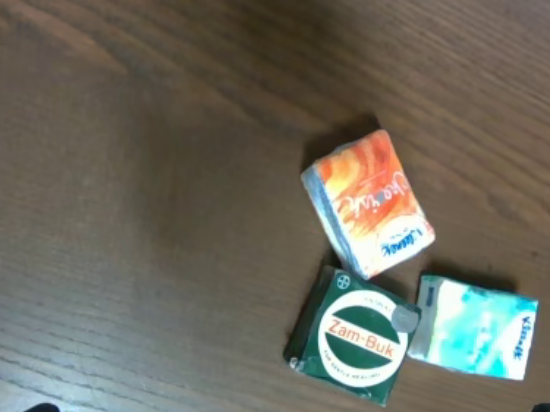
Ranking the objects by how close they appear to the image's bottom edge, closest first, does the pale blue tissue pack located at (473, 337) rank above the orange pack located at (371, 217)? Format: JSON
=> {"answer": "yes"}
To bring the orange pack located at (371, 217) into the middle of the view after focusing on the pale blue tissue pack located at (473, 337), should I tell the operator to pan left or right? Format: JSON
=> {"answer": "left"}
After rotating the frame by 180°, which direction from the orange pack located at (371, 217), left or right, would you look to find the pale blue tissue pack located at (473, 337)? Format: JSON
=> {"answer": "left"}
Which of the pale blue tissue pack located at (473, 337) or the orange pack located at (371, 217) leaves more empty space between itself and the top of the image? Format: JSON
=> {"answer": "the pale blue tissue pack"}
